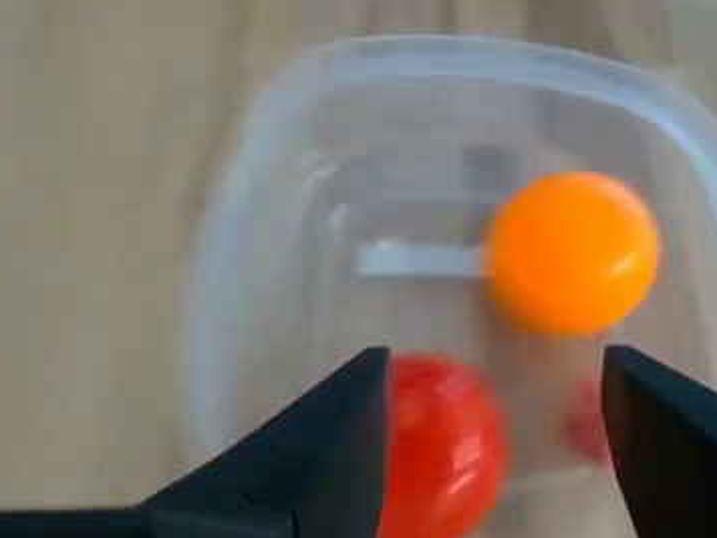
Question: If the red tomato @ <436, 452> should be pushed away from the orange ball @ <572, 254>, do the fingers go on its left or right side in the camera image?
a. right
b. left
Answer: a.

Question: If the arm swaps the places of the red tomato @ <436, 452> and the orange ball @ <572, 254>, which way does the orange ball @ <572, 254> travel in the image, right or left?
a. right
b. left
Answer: b.

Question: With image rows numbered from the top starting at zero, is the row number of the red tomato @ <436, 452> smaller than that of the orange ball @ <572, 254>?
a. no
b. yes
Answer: a.

